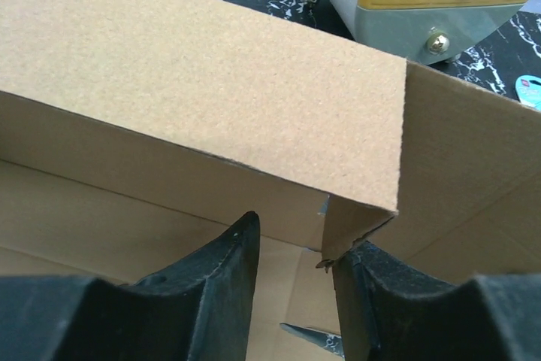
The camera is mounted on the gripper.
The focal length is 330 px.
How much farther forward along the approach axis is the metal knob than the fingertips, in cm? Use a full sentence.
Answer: The approach depth from the fingertips to the metal knob is about 24.8 centimeters.
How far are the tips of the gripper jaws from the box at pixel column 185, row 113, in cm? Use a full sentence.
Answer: The straight-line distance between the gripper tips and the box is 8.1 centimeters.
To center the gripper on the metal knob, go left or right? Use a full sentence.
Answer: The lateral correction needed for the metal knob is to the right.
